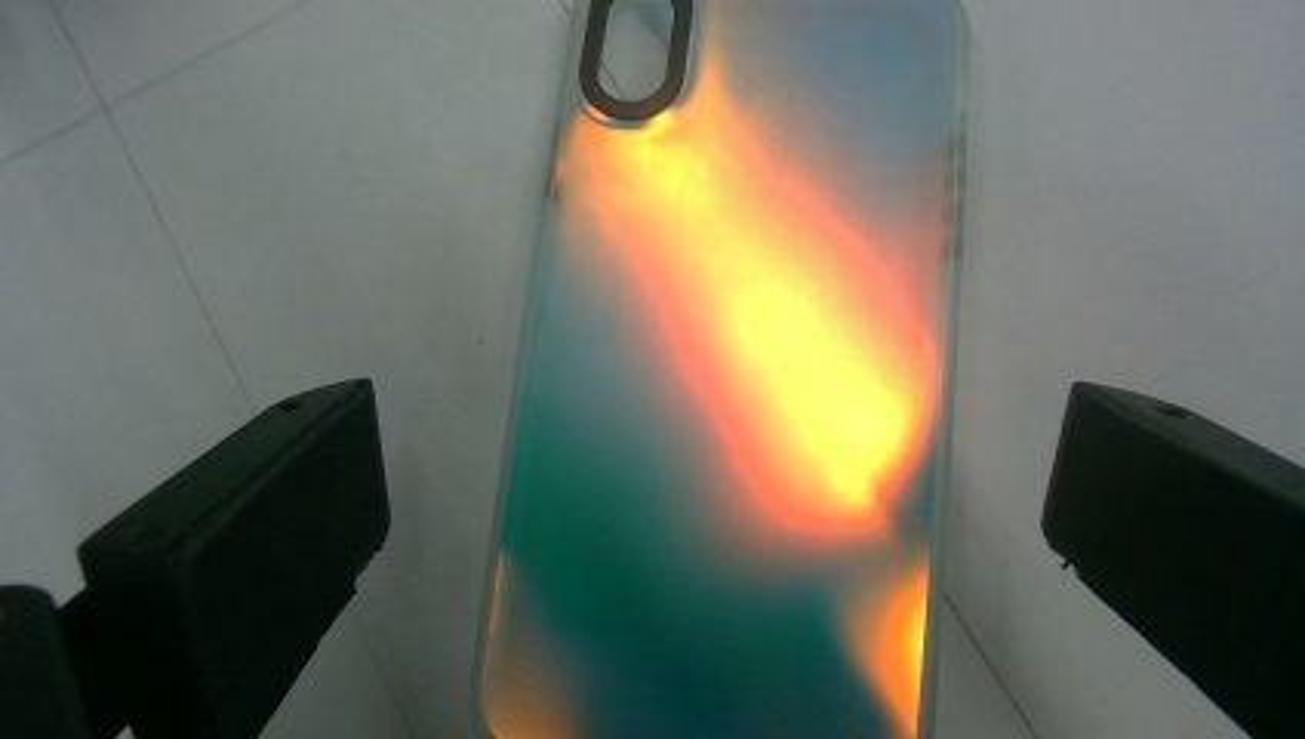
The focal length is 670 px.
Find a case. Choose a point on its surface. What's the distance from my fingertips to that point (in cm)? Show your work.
Where the fingertips would meet: pixel (704, 408), depth ≈ 11.2 cm
Case: pixel (740, 401), depth ≈ 12.1 cm
Forward = object depth − fingertip depth = 12.1 − 11.2 = 0.9 cm
Right of the fingertips ≈ 0.7 cm
Down from the fingertips ≈ -0.1 cm
Distance = √(forward² + right² + down²) = √(0.9² + 0.7² + (-0.1)²) = 1.1 cm
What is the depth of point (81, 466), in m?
0.124
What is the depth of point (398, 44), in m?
0.136
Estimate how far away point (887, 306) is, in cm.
12.4
